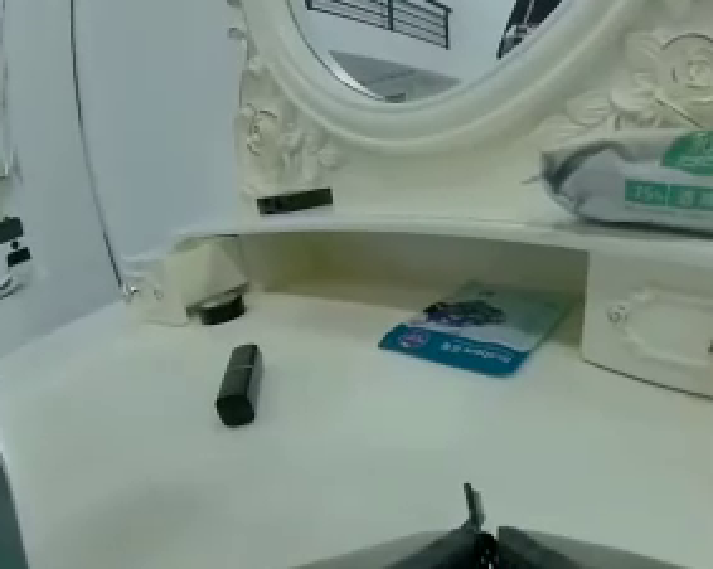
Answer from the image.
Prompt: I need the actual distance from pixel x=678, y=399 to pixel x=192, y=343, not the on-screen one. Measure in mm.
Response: about 404 millimetres

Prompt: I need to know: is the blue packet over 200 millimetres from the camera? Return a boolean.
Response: true

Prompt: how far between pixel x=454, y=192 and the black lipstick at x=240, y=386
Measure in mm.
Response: about 263 millimetres

